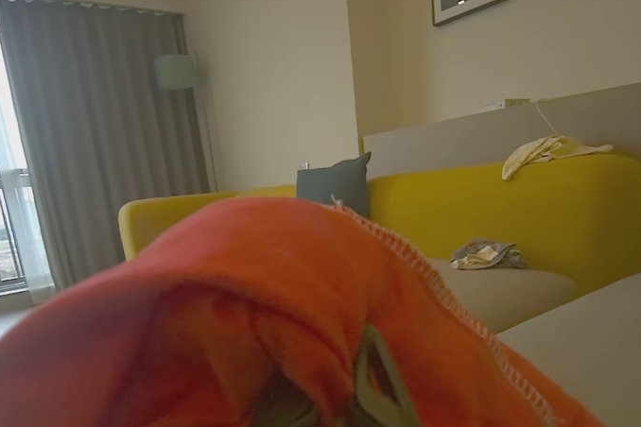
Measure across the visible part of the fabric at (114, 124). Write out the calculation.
Actual span ≈ 115.1 cm
Edges: (23, 144), (194, 108)
Span in the image = sqrt((194 - 23)^2 + (144 - 108)^2) = 175 px
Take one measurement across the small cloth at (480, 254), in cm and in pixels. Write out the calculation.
Actual span ≈ 18.7 cm
Edges: (453, 254), (520, 254)
Span in the image = 520 - 453 = 67 px
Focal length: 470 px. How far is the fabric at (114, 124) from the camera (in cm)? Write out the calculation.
Distance from the camera = focal length * actual span / span in the image = 470 * 115.1 / 175 = 309.1 cm
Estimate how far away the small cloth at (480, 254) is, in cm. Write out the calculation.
Distance from the camera = focal length * actual span / span in the image = 470 * 18.7 / 67 = 131.2 cm
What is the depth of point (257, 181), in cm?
310.8
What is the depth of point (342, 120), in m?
2.393
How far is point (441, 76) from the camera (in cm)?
219.8
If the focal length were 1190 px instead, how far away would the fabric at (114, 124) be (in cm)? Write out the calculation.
Distance from the camera = focal length * actual span / span in the image = 1190 * 115.1 / 175 = 782.7 cm
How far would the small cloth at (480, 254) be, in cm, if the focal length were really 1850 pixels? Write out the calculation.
Distance from the camera = focal length * actual span / span in the image = 1850 * 18.7 / 67 = 516.3 cm
